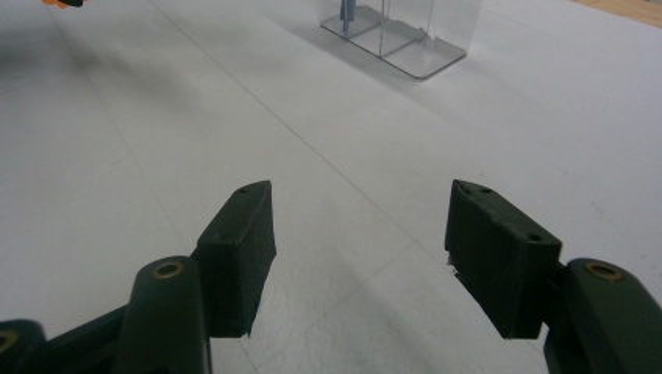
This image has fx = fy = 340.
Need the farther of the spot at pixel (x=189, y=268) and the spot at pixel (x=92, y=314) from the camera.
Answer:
the spot at pixel (x=92, y=314)
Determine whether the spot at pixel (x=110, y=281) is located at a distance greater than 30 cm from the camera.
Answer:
no
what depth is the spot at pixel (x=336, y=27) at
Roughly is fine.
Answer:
30 cm
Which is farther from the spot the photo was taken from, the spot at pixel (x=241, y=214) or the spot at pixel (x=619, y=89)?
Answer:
the spot at pixel (x=619, y=89)
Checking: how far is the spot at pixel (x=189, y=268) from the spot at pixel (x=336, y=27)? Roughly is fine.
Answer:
28 cm
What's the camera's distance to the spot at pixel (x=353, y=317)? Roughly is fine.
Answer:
15 cm
